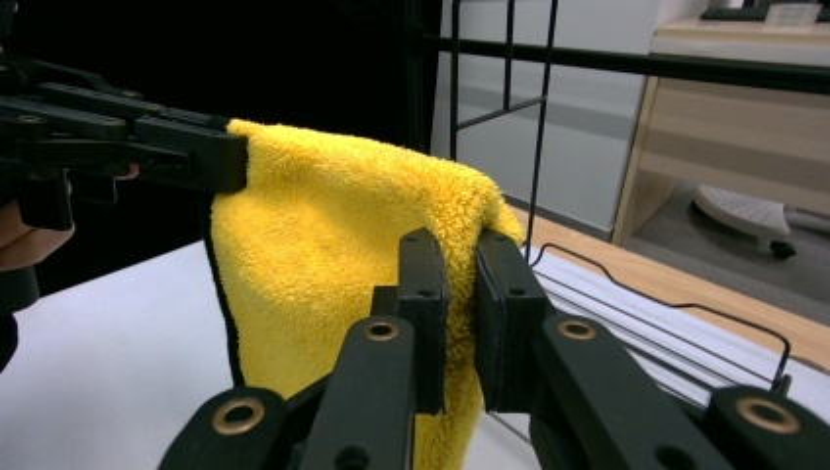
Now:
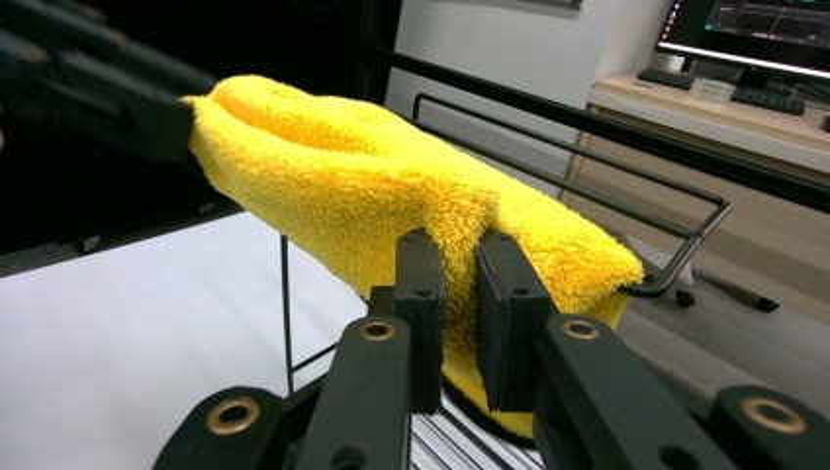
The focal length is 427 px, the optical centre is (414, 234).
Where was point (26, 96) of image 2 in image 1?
moved
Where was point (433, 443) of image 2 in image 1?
hidden
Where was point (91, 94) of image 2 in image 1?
moved
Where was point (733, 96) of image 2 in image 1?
[819, 17]
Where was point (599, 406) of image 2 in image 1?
on the gripper
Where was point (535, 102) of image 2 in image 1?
[598, 57]
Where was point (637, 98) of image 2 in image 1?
[705, 38]
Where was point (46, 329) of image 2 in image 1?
[200, 295]
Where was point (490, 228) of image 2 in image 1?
moved
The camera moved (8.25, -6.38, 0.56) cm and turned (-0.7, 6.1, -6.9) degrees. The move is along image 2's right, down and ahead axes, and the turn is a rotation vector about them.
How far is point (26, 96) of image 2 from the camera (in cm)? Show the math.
Same point in image 1: it moved, so can't triangulate
Depth ≈ 13.2 cm
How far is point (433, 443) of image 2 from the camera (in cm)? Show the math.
Same point in image 1: hidden, so can't triangulate
Depth ≈ 35.6 cm
